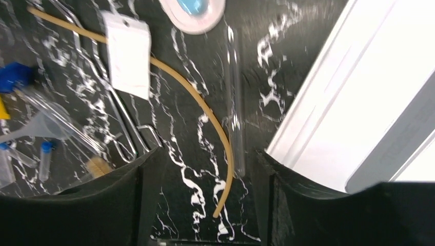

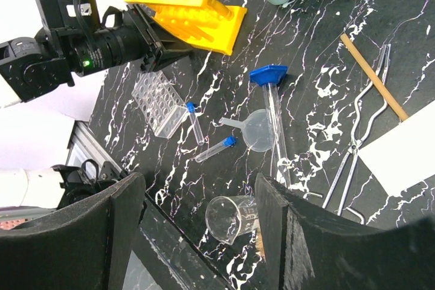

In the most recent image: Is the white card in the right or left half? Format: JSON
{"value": "right"}
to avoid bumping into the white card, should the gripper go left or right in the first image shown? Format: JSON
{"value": "right"}
